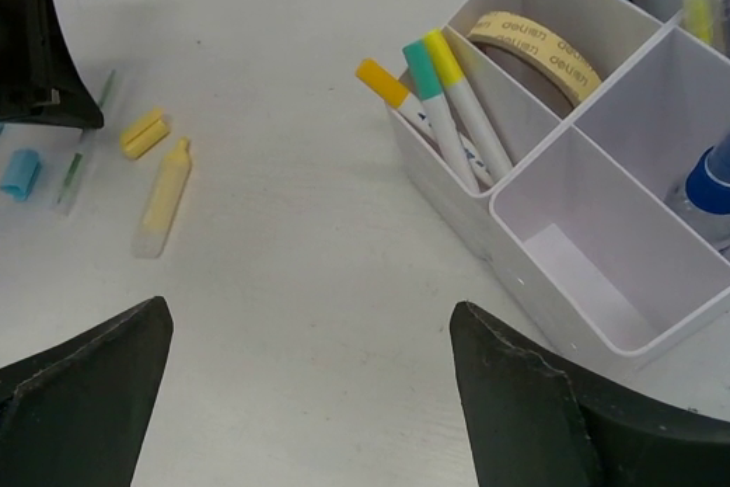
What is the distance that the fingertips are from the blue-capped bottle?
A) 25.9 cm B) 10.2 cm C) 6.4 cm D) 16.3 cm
D
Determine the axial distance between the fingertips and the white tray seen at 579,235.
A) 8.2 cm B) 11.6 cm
B
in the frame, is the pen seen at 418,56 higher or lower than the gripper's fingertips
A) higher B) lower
A
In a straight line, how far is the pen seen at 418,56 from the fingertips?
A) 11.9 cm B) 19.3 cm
B
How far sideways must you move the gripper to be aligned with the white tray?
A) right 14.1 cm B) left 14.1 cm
A
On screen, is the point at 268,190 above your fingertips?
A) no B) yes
B
